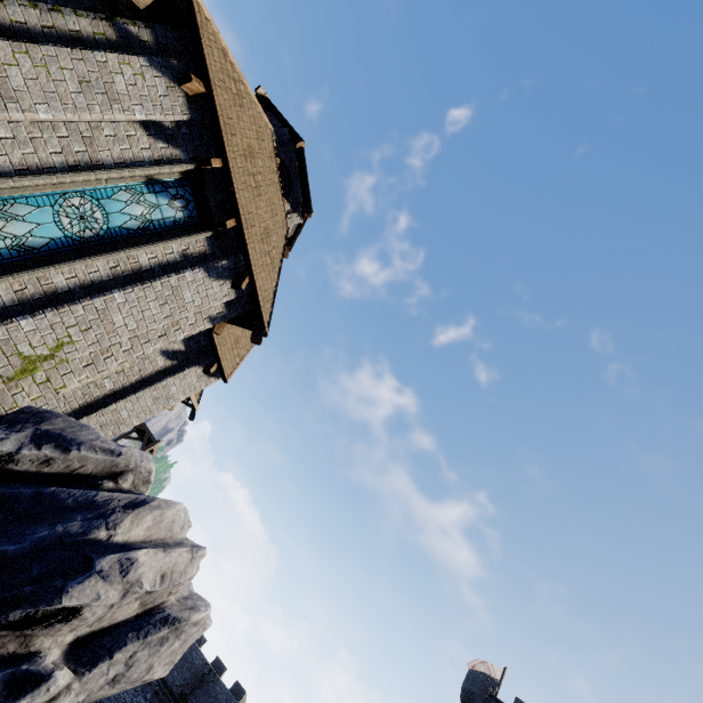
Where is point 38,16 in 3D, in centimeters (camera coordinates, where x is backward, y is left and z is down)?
(-553, 485, -517)

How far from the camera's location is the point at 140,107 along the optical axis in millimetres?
6672

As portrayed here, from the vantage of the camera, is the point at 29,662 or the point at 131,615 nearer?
the point at 29,662

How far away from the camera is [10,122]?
5570mm

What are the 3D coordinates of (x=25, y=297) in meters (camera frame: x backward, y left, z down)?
(-6.17, 5.61, -0.93)

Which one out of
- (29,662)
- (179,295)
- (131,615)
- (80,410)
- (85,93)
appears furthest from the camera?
(80,410)

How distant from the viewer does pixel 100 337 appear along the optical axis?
7004mm

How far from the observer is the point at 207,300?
8.56 m

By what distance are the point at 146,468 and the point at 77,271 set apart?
4.11 m

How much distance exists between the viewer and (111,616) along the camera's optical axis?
20.1 feet

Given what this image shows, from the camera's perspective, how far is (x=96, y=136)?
253 inches

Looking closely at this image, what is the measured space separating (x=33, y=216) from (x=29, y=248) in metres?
0.55

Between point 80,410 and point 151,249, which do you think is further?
point 80,410

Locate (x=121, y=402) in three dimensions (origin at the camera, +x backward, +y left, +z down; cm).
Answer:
(-1041, 666, 145)

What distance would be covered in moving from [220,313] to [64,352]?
3.34m

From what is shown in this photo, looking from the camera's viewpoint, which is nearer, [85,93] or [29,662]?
[29,662]

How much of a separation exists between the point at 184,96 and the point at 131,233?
2910mm

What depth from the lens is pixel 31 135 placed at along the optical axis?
19.0 ft

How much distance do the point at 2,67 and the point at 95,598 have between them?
7.98 m

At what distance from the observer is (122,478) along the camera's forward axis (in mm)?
7290

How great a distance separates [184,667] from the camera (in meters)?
26.8

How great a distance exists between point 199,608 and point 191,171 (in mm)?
9188

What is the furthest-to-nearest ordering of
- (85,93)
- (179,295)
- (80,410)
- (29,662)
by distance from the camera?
(80,410)
(179,295)
(85,93)
(29,662)
